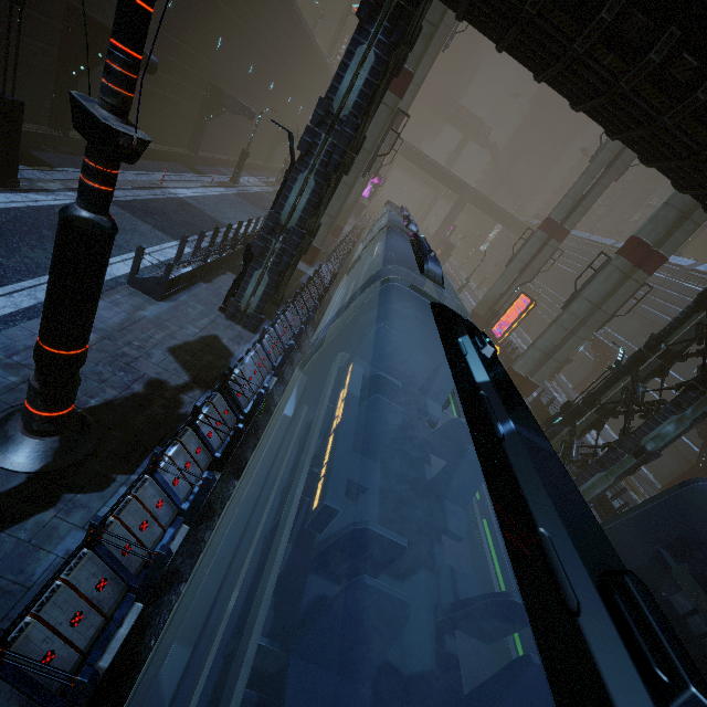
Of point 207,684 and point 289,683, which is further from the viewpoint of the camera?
point 207,684

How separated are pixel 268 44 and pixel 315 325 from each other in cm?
2908

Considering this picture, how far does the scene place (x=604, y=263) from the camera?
18656 mm

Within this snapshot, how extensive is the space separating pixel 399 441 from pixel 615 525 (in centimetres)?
529

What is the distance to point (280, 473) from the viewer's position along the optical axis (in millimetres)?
4414

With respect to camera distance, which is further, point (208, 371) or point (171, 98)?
point (171, 98)

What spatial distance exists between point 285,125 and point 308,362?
43708 millimetres

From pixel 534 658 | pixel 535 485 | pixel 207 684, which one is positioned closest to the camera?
pixel 535 485

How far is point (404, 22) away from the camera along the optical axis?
7.78m

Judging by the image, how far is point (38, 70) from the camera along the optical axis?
14.6 metres

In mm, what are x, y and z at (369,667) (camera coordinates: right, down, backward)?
(97, 1912, -2150)

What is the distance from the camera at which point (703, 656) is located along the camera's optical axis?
6.82 m

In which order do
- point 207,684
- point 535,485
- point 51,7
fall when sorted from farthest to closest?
point 51,7, point 207,684, point 535,485

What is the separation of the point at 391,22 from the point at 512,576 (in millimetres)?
13855

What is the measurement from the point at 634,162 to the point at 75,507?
8919 cm

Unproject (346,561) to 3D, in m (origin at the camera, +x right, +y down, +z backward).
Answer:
(-0.05, 1.55, -2.62)

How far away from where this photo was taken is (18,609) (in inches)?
163

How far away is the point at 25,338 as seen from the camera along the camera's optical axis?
7.00m

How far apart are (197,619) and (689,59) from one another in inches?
498

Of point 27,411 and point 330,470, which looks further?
point 27,411

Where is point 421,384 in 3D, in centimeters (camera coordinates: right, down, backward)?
(113, 53, -590)

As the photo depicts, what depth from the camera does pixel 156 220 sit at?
1437 centimetres

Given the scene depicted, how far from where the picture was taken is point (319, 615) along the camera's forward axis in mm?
2082
